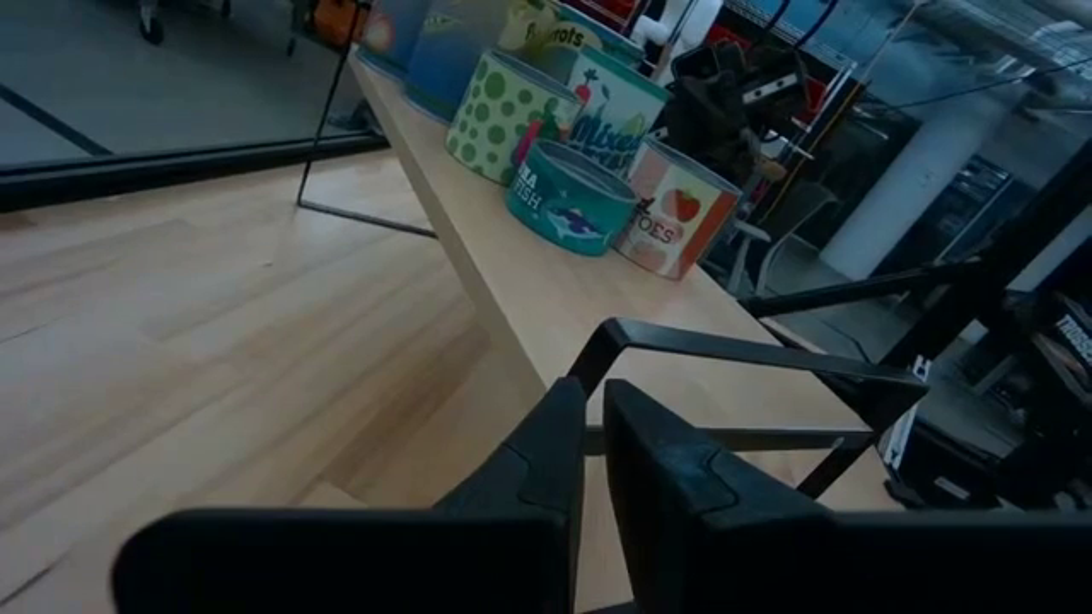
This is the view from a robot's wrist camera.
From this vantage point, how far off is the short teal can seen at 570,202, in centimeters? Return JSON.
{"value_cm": 25.9}
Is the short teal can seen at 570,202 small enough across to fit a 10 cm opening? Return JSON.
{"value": true}
